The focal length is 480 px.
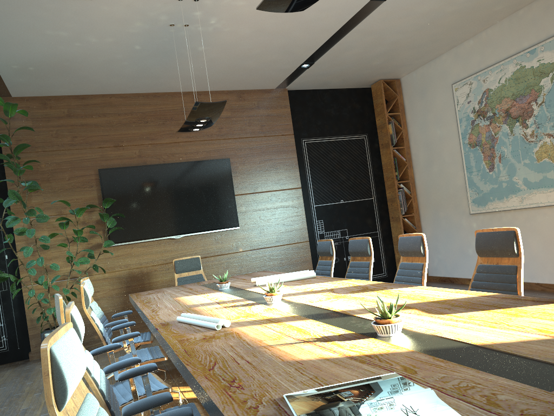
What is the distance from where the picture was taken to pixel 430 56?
7.68 metres

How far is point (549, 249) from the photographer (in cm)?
632

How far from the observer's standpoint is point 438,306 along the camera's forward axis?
259cm

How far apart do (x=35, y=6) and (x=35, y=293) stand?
13.0 feet

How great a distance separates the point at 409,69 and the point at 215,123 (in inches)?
136

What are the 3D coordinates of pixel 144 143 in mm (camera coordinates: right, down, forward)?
(-2055, -1335, 7415)

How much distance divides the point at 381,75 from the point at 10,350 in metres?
7.26

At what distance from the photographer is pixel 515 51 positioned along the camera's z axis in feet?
21.0

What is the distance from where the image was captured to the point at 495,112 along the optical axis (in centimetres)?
681

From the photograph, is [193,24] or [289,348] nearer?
[289,348]

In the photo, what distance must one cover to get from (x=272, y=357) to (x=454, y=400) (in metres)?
0.88

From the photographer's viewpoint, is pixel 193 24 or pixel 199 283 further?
pixel 199 283

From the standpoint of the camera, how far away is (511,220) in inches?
269

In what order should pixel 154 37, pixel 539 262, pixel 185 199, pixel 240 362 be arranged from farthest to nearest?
pixel 185 199 > pixel 539 262 > pixel 154 37 > pixel 240 362

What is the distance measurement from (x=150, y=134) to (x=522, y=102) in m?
5.35

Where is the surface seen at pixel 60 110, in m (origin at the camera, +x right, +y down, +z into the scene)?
(-3.17, -1.75, 7.01)

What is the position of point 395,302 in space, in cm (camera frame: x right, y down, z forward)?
(71, 44, 289)

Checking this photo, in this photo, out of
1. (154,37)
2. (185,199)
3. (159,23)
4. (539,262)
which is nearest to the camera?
(159,23)

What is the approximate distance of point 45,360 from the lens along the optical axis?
4.35 feet

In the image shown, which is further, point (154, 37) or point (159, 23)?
point (154, 37)

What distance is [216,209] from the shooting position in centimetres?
770

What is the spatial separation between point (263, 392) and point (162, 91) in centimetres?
671

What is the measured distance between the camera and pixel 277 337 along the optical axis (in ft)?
7.93
